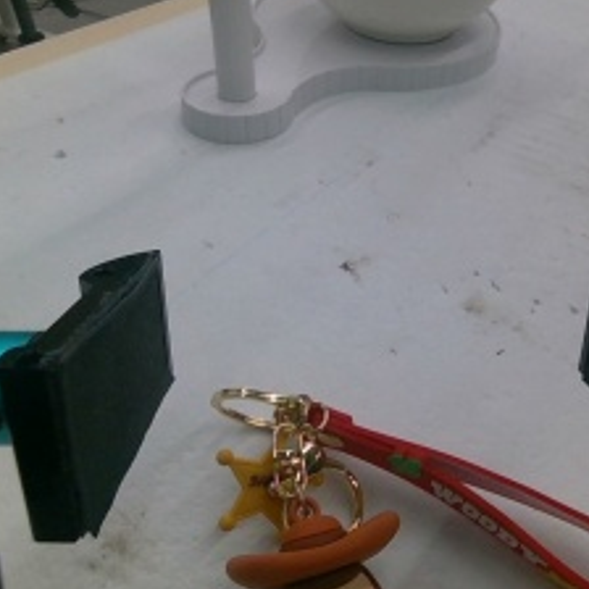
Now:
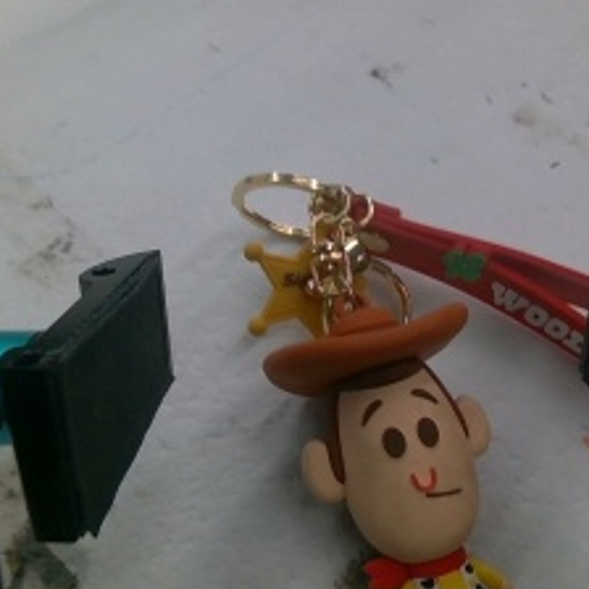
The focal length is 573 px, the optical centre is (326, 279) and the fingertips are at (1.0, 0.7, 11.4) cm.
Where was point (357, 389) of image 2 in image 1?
out of view
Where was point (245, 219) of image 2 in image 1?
[223, 415]
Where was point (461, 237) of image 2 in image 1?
[402, 443]
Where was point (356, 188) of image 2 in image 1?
[314, 395]
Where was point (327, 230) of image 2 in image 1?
[288, 436]
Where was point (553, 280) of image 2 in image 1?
[482, 483]
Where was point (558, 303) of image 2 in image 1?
[485, 506]
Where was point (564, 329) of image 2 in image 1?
[493, 525]
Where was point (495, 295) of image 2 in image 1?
[435, 490]
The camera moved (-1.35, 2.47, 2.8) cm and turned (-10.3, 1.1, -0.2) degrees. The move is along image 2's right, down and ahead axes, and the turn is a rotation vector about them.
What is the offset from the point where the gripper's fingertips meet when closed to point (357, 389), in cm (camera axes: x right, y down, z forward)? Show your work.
Same point in image 1: out of view, so can't triangulate
Estimated depth ~ 10.6 cm
Right of the camera = (x - centre x) * depth / focal length = (357 - 326) * 10.6 / 573 = 0.6 cm
Down from the camera = (y - centre y) * depth / focal length = (389 - 279) * 10.6 / 573 = 2.0 cm
Offset = (right, down, depth) - fingertips = (0.6, 2.0, 10.6) - (1.0, 0.7, 11.4) = (-0.4, 1.3, -0.8) cm
Between the fingers? maybe
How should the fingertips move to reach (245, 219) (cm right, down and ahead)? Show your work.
Same point in image 1: (223, 415)
Lens distortion: small
Without the rotation = (223, 415) rotated by (10.3, -1.1, 0.2) degrees = (214, 309)
Shift in y = 309 - 219 = 90 px
Pixels from centre = 309 - 279 = 30 px
Depth = (focal length * move down - pixels from centre * move ahead) / shift = (573 * 2.47 - 30 * 2.8) / 90 = (1415.31 - 84) / 90 = 1331.31 / 90 = 14.8 cm
Right of the camera = (x - centre x) * depth / focal length = (245 - 326) * 14.8 / 573 = -2.1 cm
Down from the camera = (y - centre y) * depth / focal length = (219 - 279) * 14.8 / 573 = -1.5 cm
Offset = (right, down, depth) - fingertips = (-2.1, -1.5, 14.8) - (1.0, 0.7, 11.4) = (-3.1, -2.2, 3.4) cm
Between the fingers? no
